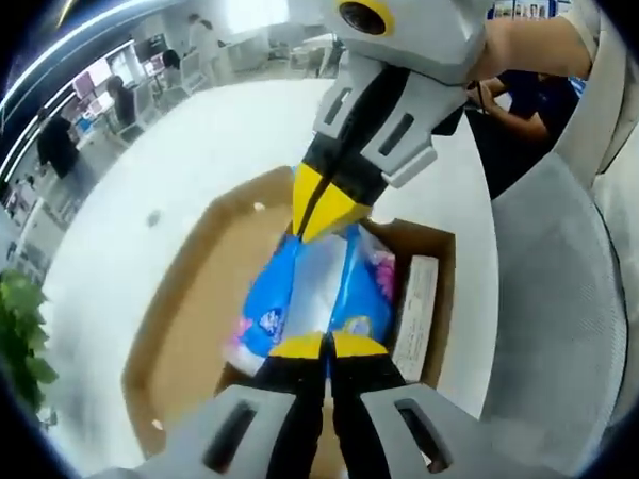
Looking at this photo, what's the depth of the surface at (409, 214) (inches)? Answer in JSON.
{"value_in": 12.0}
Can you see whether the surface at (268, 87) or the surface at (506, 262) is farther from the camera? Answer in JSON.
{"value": "surface at (268, 87)"}
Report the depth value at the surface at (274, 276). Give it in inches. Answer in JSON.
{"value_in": 5.9}
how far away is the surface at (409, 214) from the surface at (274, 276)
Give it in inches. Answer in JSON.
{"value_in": 9.1}
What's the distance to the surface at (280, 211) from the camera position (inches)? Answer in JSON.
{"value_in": 9.3}
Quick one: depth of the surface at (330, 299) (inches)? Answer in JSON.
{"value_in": 5.7}
